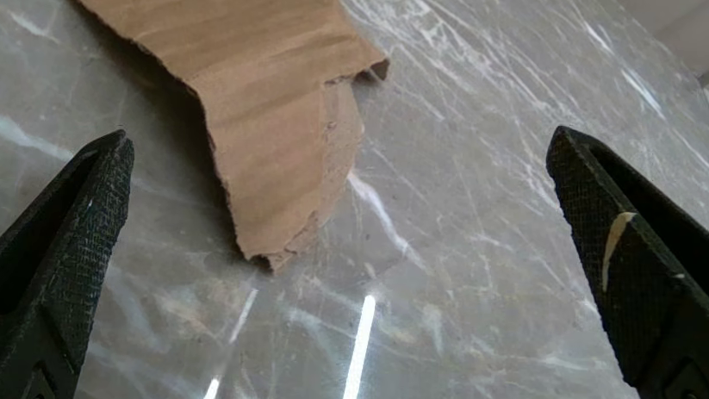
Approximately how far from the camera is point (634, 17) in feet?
1.71

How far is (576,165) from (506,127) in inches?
6.12

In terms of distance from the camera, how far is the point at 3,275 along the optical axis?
0.08 metres

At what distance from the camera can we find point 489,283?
198 mm

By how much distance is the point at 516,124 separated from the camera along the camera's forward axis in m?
0.27

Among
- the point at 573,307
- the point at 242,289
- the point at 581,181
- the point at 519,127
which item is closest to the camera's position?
the point at 581,181

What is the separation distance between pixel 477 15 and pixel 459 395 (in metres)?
0.21

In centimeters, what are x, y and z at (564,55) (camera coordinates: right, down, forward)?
(13.0, -9.0, 35.7)

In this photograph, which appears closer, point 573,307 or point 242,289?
point 242,289

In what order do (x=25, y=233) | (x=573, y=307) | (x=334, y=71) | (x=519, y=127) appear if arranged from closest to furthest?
(x=25, y=233) < (x=334, y=71) < (x=573, y=307) < (x=519, y=127)

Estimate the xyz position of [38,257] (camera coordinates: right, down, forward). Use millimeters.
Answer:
(-49, 9, 83)

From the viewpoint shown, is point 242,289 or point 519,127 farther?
point 519,127

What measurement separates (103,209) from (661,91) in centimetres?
45.5

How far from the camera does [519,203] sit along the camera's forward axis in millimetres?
235

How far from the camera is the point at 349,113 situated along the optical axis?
0.19 metres

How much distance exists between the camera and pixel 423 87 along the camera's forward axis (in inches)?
9.21

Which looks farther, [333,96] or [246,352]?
[333,96]

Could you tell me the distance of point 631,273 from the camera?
0.09m

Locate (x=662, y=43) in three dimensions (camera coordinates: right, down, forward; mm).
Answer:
(281, -144, 532)

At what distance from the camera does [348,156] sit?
0.18 metres

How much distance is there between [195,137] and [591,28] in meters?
0.36

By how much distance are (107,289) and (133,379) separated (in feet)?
0.06
